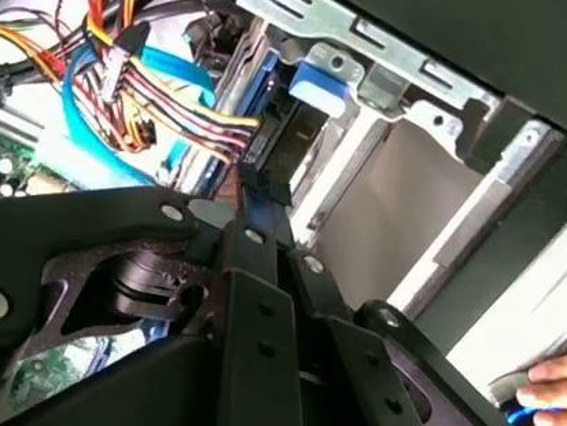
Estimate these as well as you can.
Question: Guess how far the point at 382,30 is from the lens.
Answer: About 0.148 meters.

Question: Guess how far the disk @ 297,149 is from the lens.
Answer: About 0.176 meters.

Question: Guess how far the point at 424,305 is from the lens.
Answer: About 0.181 meters.

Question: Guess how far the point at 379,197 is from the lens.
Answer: About 0.292 meters.

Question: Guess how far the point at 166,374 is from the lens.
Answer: About 0.078 meters.

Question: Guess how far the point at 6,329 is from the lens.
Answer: About 0.063 meters.

